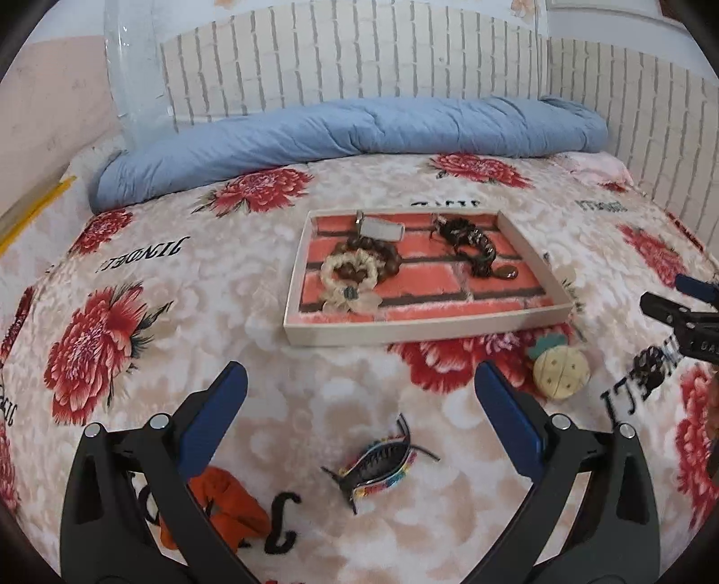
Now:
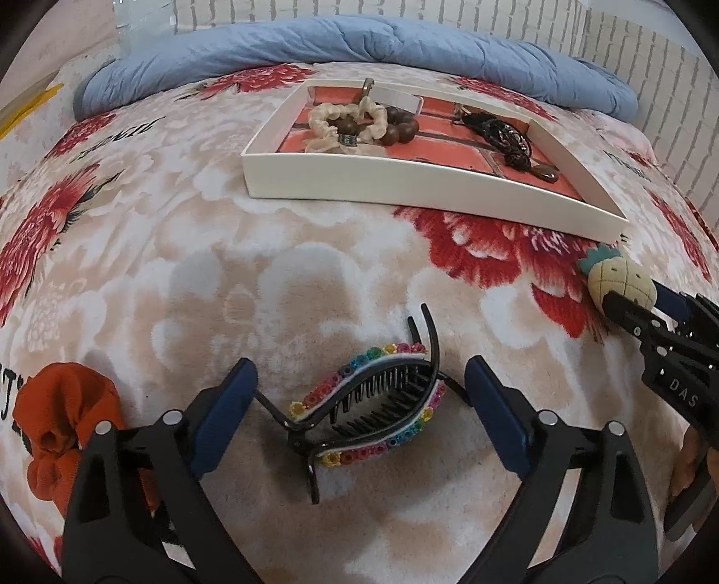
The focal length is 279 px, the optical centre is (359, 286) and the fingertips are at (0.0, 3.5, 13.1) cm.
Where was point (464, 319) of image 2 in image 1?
[431, 415]
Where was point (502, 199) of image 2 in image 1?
[459, 328]
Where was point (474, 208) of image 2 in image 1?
[442, 336]
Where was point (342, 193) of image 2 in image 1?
[352, 341]
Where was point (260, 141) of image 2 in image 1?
[292, 303]
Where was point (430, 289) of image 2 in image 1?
[411, 400]
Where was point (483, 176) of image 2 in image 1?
[447, 317]
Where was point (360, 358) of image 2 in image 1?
[369, 445]
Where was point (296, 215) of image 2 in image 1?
[324, 359]
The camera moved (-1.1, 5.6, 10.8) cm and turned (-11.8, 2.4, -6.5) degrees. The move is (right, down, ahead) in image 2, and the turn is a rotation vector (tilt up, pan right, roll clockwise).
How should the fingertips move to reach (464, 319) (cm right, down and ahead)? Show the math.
Same point in image 1: (431, 415)
Lens distortion: large, but it has little effect on this depth
With the camera's turn undone = (431, 415) rotated by (11.8, -2.4, 6.5) degrees = (403, 356)
Disparity in x = 403 − 464 = -61 px
Pixels from centre = 403 − 359 = 44 px
Depth = (focal length × move right − pixels from centre × move ahead) / disparity = (279 × (-1.1) − 44 × 10.8) / (-61) = (-306.9 − 475.2) / (-61) = -782.1 / (-61) = 12.8 cm
Right of the camera ≈ 5.1 cm
Down from the camera ≈ 1.6 cm
Offset = (right, down, depth) − fingertips = (5.1, 1.6, 12.8) − (0.0, 3.5, 13.1) = (5.1, -1.9, -0.3) cm
Between the fingers? no
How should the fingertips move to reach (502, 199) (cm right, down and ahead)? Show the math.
Same point in image 1: (459, 328)
Lens distortion: too large to triangulate
Depth ≈ 16.6 cm
Right of the camera ≈ 9.8 cm
Down from the camera ≈ -6.0 cm
Offset = (right, down, depth) − fingertips = (9.8, -6.0, 16.6) − (0.0, 3.5, 13.1) = (9.8, -9.5, 3.5) cm
Between the fingers? no
